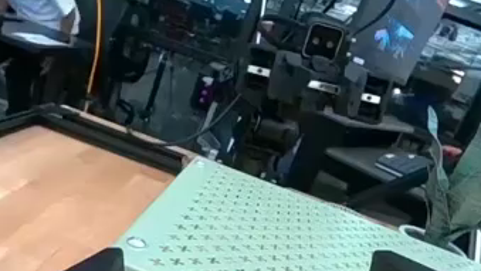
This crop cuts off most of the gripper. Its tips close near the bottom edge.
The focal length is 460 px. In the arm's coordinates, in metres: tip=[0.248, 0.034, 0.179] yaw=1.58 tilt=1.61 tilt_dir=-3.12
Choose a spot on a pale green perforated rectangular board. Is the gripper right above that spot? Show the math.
Pale green perforated rectangular board: pixel (250, 254)
Going straight down, the gripper lands: below the picture
Offset right in the picture: about 0.035 m
Offset up in the picture: about 0.134 m
Picture right, in the arm's axes = (cos(yaw), sin(yaw)) = (cos(1.58), sin(1.58)) = (-0.009, 1.000)
Picture up, in the arm's axes = (-sin(yaw), cos(yaw)) = (-1.000, -0.009)
Move = offset right * picture right + offset up * picture up = 0.035 * (-0.009, 1.000) + 0.134 * (-1.000, -0.009) = (-0.134, 0.034) m
New position = tip + move = (0.248, 0.034) + (-0.134, 0.034) = (0.114, 0.068) m
Distance to move = sqrt((-0.134)^2 + 0.034^2) = 0.138 m
Lined up (within 0.02 m)? 0.138 >= 0.02, so no
